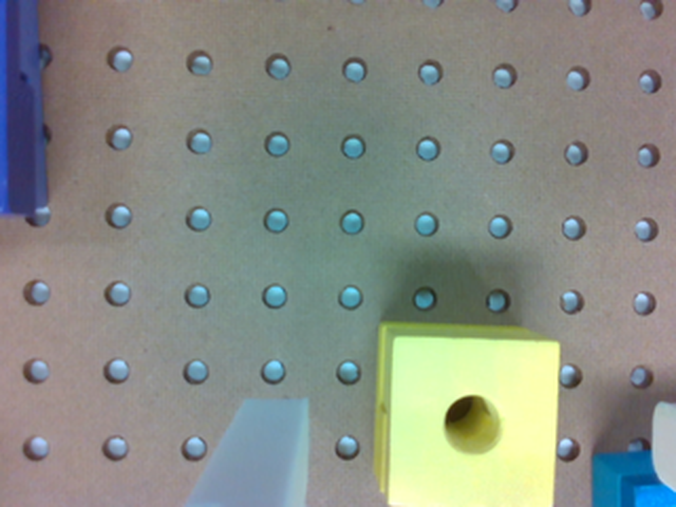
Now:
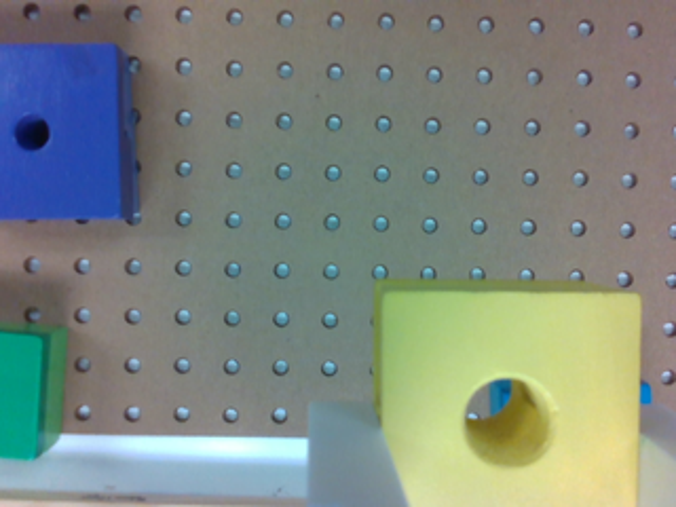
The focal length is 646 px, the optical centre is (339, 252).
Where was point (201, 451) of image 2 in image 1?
out of view
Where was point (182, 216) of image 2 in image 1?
[117, 213]
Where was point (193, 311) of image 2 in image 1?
[133, 362]
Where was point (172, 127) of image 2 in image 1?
[101, 74]
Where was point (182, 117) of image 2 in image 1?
[118, 58]
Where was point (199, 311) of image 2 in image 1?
[143, 362]
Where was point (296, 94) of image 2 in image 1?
[297, 24]
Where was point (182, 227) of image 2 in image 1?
[117, 229]
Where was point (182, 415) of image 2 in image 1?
out of view
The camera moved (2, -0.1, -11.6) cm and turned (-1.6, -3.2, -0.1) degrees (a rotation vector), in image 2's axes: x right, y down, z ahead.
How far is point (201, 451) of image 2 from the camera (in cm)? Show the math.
Match in image 1: out of view, so can't triangulate
Depth by eye ~ 33.8 cm
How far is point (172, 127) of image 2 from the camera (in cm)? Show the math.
Match in image 1: (101, 74)
Lens distortion: small
Corrected for the turn = (101, 74) rotated by (1.6, 3.2, 0.1) degrees = (140, 58)
Disparity in y = 58 - 127 = -69 px
Pixels from centre = 58 - 252 = -194 px
Depth = (focal length * move down - pixels from centre * move ahead) / disparity = (646 * (-0.1) - (-194) * (-11.6)) / (-69) = (-64.6 - 2250.4) / (-69) = -2315 / (-69) = 33.6 cm
